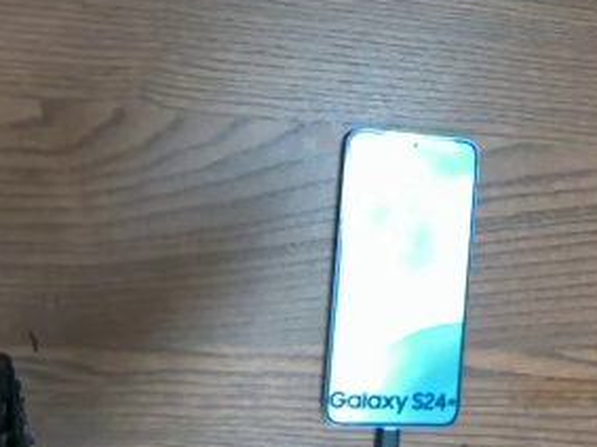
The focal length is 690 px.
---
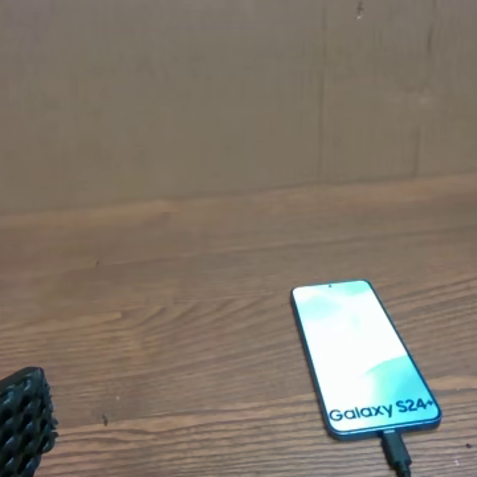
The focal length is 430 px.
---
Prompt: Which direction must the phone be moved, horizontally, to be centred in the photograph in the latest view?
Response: Left

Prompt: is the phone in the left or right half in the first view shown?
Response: Right

